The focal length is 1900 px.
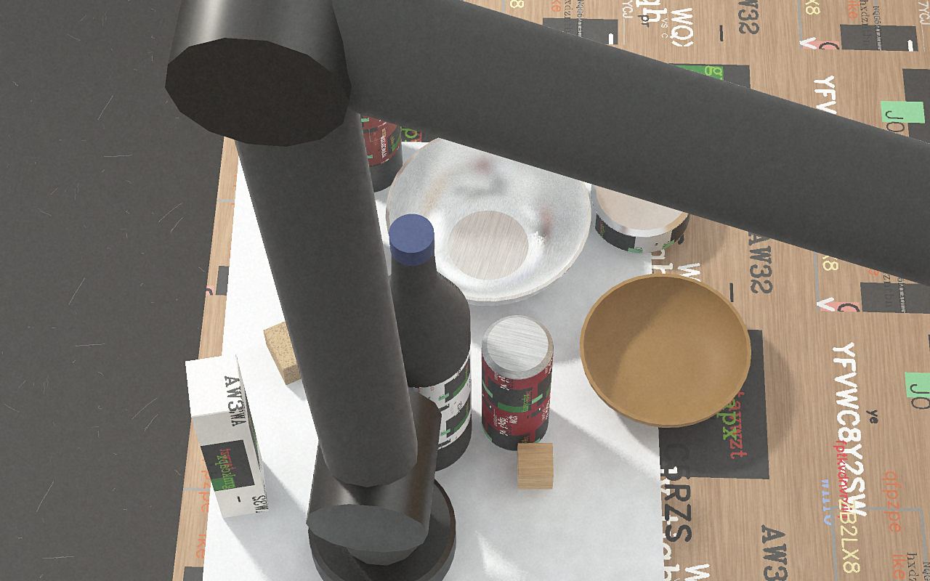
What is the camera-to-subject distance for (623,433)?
4.933 ft

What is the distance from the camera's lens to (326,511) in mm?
1297

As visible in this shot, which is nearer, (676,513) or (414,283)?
(414,283)

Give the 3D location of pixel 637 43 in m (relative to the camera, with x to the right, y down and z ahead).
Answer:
(0.154, -0.220, 1.694)

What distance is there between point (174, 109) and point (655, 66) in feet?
5.73

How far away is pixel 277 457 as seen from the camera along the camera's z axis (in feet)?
4.91

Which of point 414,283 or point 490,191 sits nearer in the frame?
point 414,283

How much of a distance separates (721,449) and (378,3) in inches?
28.55

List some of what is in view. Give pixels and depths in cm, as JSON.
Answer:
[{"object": "box", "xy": [227, 434], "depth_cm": 134.6}]

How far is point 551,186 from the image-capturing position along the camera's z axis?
1.58 metres

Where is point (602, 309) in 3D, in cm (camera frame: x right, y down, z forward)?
(11.1, 1.5, 152.8)

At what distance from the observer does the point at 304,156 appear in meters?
0.94

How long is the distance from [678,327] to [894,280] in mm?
188

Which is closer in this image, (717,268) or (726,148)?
(726,148)

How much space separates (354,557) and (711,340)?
344 millimetres

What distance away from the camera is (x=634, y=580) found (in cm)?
144.3

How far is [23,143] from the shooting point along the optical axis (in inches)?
99.52

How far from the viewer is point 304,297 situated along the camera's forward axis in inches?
41.91
